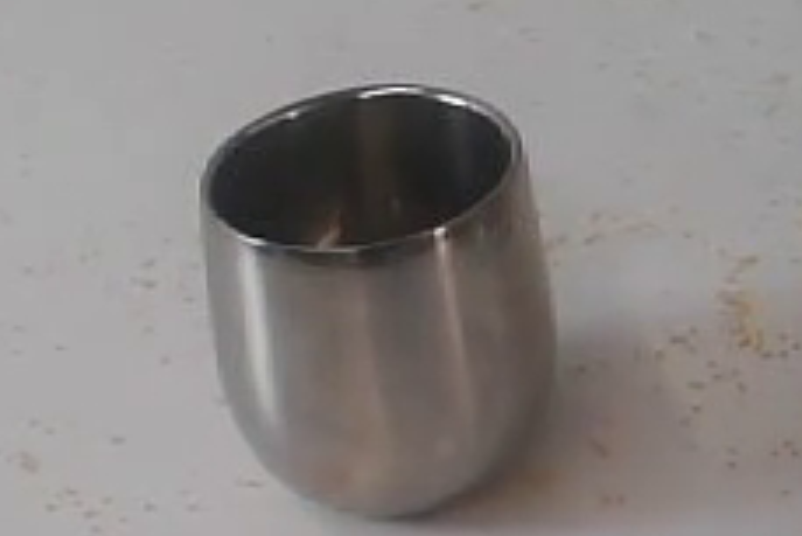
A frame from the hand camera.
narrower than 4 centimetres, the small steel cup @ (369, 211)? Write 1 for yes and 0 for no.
0
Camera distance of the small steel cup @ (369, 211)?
Roughly 39.1 centimetres
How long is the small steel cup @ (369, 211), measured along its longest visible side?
Roughly 9.4 centimetres
